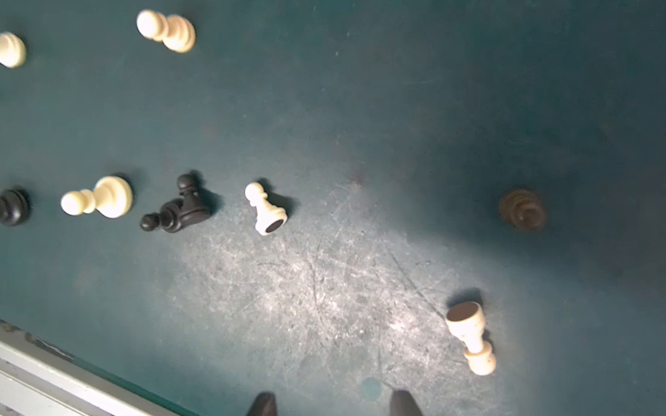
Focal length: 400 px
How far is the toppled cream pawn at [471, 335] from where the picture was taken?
6.9 inches.
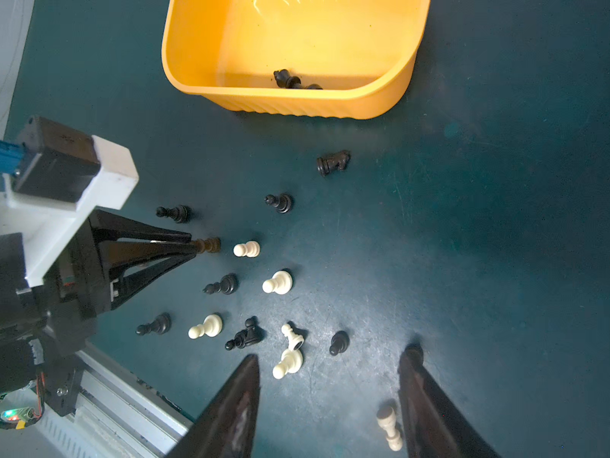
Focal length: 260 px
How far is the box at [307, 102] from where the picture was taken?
8.3 inches.
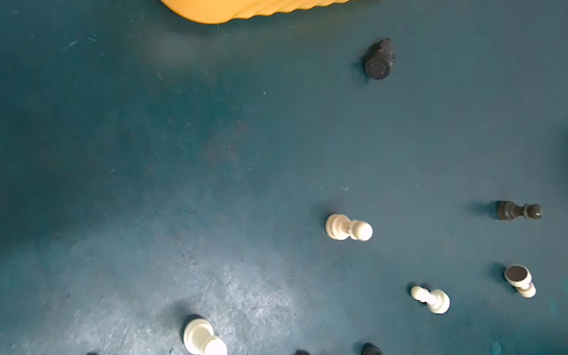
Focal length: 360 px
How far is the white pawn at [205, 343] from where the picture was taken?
6.8 inches.
